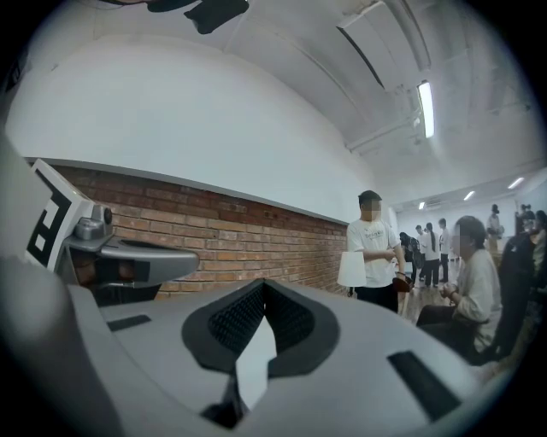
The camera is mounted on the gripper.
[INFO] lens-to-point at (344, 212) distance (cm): 128.6
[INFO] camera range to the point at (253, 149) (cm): 75.4
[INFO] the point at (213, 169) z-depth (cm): 59.8
